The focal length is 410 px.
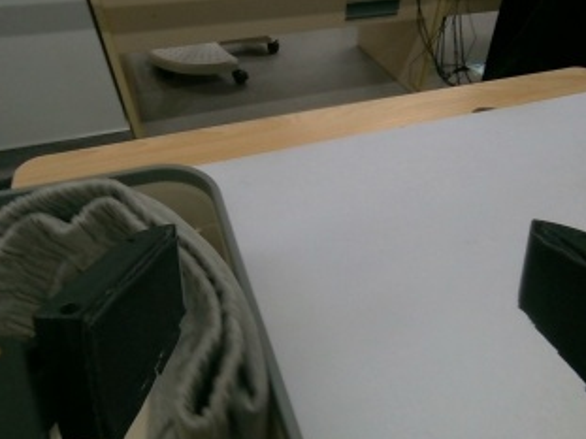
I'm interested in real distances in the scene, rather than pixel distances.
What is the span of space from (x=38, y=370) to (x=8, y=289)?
161 millimetres

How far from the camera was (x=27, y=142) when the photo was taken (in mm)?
1331

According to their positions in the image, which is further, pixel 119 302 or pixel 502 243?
pixel 502 243

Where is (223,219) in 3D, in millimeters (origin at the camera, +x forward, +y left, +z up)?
(225, 38, 0)

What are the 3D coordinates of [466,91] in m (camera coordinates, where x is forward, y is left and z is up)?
(0.557, -0.242, 0.179)

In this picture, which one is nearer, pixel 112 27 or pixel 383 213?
pixel 383 213

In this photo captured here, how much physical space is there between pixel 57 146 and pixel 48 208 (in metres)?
1.366

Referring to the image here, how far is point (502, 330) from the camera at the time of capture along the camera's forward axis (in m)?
0.273

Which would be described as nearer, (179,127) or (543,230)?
(543,230)

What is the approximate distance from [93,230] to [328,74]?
5.977 feet

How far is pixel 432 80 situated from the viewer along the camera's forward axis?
1744 mm

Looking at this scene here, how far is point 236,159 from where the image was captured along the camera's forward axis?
40.8cm

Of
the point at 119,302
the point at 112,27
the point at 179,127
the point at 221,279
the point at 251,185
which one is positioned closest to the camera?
the point at 119,302

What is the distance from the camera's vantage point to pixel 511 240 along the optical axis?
33.3 centimetres

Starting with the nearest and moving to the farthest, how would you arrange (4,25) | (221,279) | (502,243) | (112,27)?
(221,279) < (502,243) < (4,25) < (112,27)

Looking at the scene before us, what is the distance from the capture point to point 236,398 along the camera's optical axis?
0.144 m

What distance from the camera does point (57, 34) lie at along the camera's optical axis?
1151 millimetres

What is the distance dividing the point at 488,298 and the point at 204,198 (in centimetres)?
21.3

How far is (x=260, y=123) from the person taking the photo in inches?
19.35

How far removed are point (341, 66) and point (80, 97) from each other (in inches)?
45.24

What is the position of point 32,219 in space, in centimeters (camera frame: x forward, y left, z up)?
(19.1, 12.0, 0.0)

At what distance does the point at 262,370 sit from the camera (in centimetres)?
15.3

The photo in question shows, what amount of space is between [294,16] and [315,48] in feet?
2.356
